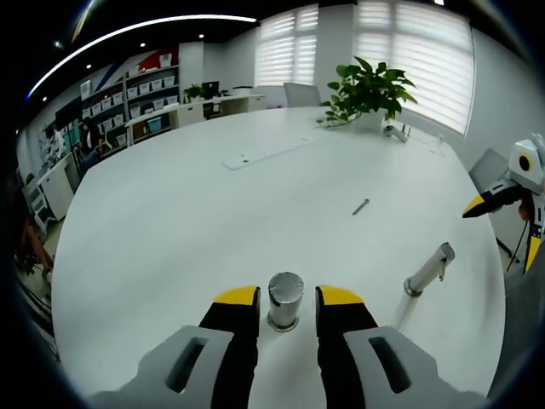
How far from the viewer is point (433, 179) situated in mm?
382

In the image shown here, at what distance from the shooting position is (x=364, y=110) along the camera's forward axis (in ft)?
1.886

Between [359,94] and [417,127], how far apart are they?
5.783ft

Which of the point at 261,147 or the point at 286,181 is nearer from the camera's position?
the point at 286,181

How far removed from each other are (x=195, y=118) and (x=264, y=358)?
2734 millimetres

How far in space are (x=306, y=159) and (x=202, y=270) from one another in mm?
307

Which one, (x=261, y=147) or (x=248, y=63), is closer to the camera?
(x=261, y=147)

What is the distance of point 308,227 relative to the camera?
8.63 inches

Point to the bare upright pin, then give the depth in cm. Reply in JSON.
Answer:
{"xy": [285, 300], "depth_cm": 8.5}

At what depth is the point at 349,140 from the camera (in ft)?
1.799

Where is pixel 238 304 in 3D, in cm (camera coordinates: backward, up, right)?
(-8.3, -5.0, -2.4)

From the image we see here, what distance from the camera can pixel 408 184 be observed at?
0.332m

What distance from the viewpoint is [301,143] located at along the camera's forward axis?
46.9 cm

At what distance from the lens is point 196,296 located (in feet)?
0.457

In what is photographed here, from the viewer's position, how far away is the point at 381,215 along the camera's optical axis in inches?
9.64

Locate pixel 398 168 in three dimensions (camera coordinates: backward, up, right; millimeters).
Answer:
(-401, 106, 299)

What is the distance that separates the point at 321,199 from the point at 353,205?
0.051 metres

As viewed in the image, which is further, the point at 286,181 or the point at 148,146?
the point at 148,146
